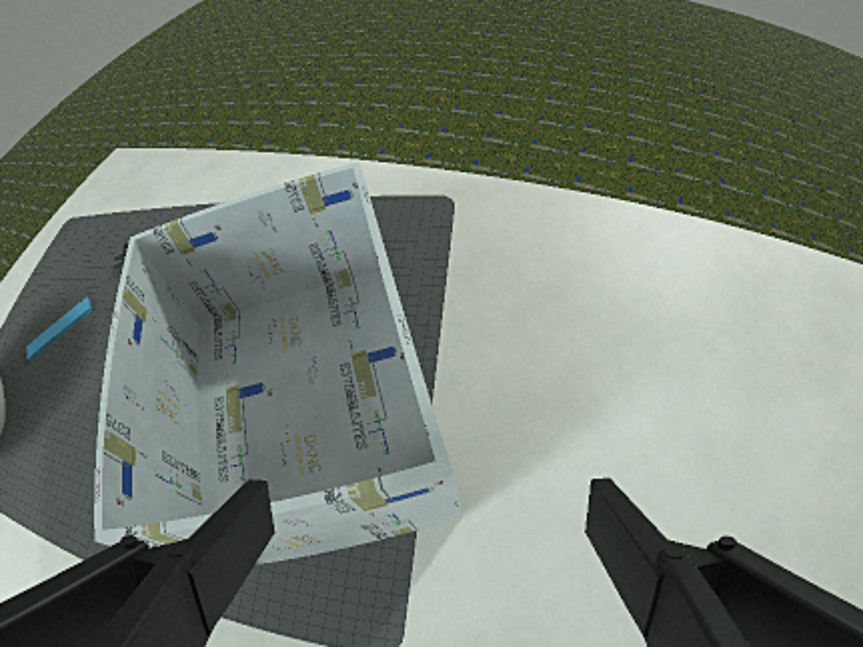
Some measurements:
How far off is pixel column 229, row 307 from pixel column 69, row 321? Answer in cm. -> 21
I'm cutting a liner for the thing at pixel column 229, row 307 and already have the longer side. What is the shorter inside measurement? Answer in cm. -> 16
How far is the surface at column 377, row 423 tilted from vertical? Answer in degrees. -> 90
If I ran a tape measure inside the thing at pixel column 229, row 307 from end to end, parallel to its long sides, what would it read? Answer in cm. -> 20
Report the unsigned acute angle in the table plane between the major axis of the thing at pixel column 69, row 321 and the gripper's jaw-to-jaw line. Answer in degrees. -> 40
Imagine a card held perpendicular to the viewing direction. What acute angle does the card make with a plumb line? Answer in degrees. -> 56
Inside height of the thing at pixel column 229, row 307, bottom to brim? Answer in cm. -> 10
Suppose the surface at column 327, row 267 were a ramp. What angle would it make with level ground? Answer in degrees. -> 90
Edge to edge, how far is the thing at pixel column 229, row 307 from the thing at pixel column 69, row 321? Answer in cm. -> 15
